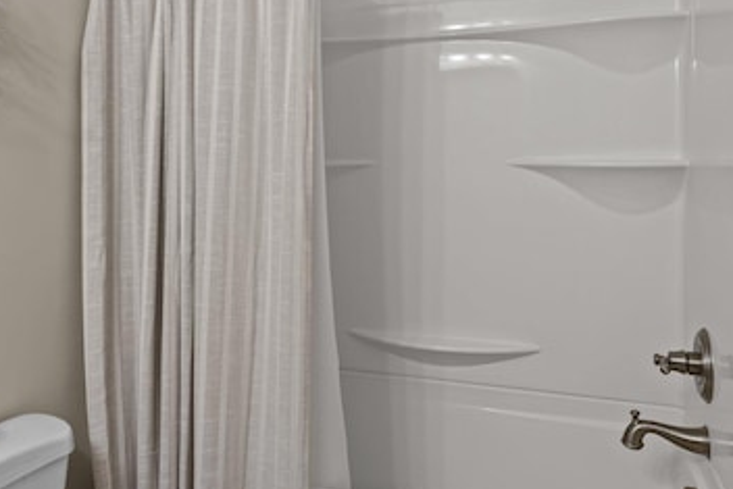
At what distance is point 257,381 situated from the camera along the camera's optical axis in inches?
60.5

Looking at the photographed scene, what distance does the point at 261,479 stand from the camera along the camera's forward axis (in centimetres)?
155

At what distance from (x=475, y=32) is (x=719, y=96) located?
2.72 ft

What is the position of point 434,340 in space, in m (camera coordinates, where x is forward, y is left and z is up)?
(2.12, -0.21, -0.29)

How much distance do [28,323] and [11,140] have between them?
436 mm

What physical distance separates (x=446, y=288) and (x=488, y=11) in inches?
34.4

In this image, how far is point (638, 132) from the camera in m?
1.88

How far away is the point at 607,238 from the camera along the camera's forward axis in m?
1.93

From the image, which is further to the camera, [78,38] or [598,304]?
[598,304]

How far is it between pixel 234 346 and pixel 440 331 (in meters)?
0.78

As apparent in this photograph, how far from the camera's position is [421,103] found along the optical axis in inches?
81.2

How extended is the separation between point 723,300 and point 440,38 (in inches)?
44.4

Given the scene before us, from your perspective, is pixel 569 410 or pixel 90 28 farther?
pixel 569 410

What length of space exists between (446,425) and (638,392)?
580mm

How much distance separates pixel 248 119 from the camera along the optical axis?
151 cm

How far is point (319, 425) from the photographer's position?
160 centimetres

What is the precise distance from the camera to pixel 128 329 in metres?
1.66

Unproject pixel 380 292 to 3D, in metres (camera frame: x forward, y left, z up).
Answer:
(2.17, -0.04, -0.15)

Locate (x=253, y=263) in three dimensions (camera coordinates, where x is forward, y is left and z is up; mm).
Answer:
(1540, 266, -39)

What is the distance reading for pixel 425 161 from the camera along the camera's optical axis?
208 cm

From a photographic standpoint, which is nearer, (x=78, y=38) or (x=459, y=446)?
(x=78, y=38)
